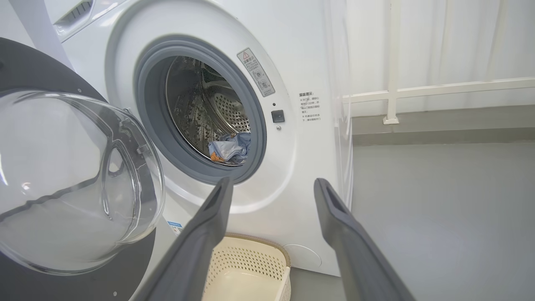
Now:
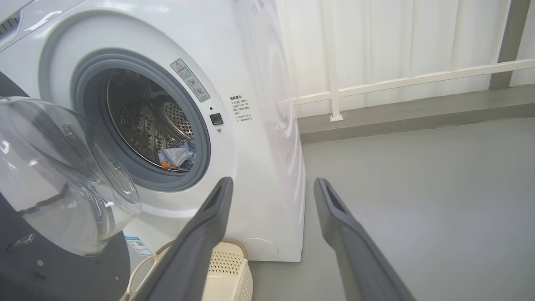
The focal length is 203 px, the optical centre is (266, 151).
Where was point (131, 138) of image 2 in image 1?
[183, 126]
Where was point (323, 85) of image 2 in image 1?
[379, 83]
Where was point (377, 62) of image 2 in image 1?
[446, 61]
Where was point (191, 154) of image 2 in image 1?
[240, 148]
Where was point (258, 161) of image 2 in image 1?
[318, 166]
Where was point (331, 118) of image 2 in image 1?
[385, 121]
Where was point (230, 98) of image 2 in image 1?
[300, 95]
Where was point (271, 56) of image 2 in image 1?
[340, 49]
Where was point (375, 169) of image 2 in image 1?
[435, 183]
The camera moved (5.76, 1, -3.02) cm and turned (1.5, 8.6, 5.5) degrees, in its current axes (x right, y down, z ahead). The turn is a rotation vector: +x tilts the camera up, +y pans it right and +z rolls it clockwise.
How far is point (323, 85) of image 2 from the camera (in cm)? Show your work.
In image 1: (379, 83)
Lens distortion: small
With the camera's turn undone = (379, 83) rotated by (-1.5, -8.6, -5.5) degrees = (335, 85)
Shift in x = 335 − 323 = 12 px
Pixels from centre = 335 − 266 = 69 px
Depth = (focal length × move right − pixels from centre × move ahead) / shift = (203 × 5.76 − 69 × (-3.02)) / 12 = (1169.28 − (-208.38)) / 12 = 1377.66 / 12 = 114.8 cm
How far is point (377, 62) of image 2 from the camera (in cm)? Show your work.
In image 1: (446, 61)
Lens distortion: too large to triangulate
Estimated depth ≈ 103.1 cm
